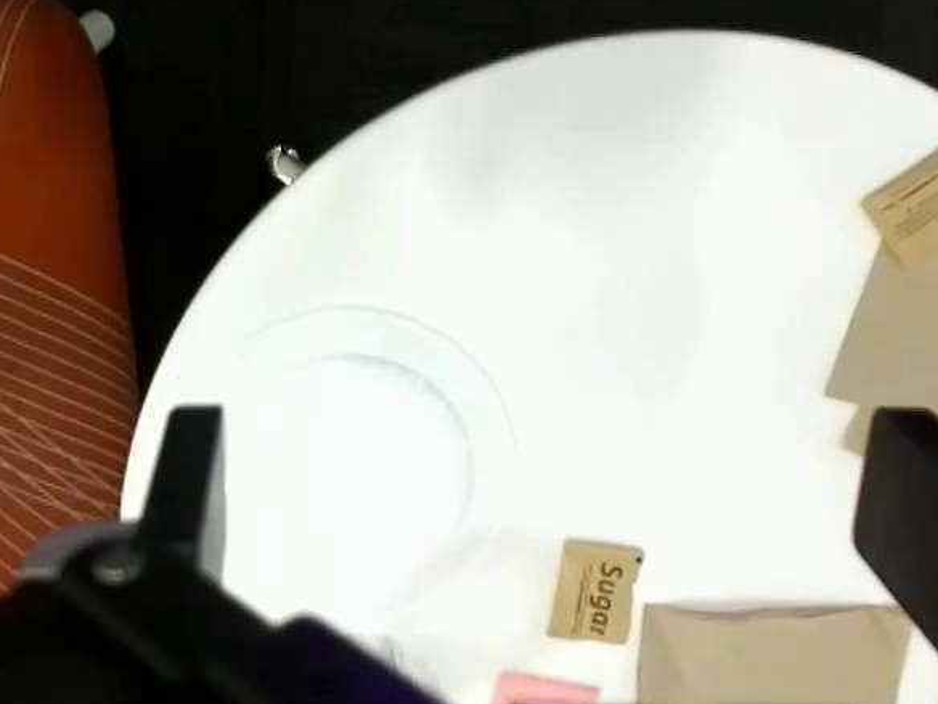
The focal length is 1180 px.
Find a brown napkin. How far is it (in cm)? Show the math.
Location: (726, 658)
Edge pixels: (640, 654), (902, 664)
Apparent size = sqrt((902 - 640)**2 + (664 - 654)**2) = 262 px
Real size ~ 16.0 cm
Depth = focal length * real size / apparent size = 1180 * 16.0 / 262 = 72.1 cm
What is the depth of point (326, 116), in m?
1.240
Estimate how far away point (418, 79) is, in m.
1.237
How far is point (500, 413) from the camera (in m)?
0.654
